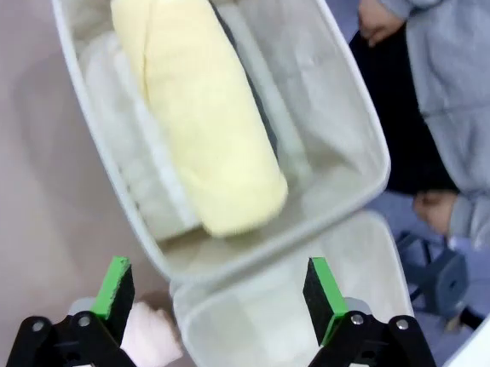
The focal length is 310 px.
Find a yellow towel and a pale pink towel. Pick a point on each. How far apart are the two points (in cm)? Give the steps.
Yellow towel: pixel (200, 121), depth ≈ 22.3 cm
Pale pink towel: pixel (149, 337), depth ≈ 28.2 cm
Difference in the image plane ≈ 20.9 cm
Depth difference = 28.2 - 22.3 = 5.9 cm
Straight-line distance = sqrt(difference in the image plane^2 + depth difference^2) = sqrt(20.9^2 + 5.9^2) = 21.7 cm
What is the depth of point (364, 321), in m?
0.09
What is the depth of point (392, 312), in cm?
30.5
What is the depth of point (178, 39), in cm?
20.8
